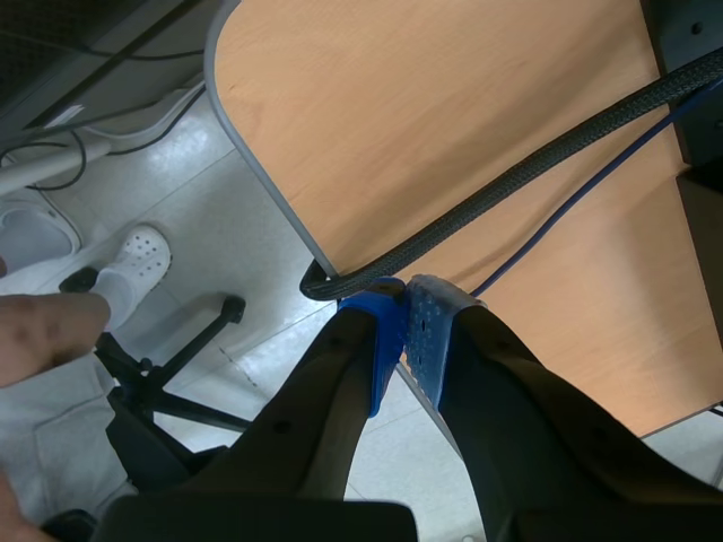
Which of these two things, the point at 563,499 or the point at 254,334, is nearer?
the point at 563,499

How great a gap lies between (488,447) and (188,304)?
119.2 cm

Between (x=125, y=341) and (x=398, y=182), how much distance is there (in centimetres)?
118.0

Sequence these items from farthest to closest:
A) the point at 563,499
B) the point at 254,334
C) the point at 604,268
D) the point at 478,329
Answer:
the point at 254,334
the point at 604,268
the point at 478,329
the point at 563,499

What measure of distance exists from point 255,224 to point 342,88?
0.846 metres

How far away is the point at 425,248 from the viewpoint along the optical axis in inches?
11.05

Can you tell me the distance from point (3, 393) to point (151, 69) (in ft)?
1.518

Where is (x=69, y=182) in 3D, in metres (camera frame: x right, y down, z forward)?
(-0.673, -0.222, 1.001)

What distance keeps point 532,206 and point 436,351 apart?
223mm

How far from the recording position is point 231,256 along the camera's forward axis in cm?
111.3

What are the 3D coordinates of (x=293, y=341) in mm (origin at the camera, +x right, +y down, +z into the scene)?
(-199, 171, 1231)

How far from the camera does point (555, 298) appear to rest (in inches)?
13.06

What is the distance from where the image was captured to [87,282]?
1.074 meters

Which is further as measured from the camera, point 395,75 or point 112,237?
point 112,237

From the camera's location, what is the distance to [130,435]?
2.318ft

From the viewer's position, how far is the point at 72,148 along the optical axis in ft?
2.973

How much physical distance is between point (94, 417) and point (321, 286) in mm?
512

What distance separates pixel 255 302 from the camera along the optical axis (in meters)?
1.172

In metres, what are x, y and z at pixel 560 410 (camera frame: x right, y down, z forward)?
(0.031, 0.021, 0.071)

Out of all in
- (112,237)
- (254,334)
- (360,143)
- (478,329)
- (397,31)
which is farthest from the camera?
(254,334)

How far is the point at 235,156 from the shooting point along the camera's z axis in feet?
3.282

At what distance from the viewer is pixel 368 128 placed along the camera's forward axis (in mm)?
277

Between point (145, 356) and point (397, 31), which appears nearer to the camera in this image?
point (397, 31)
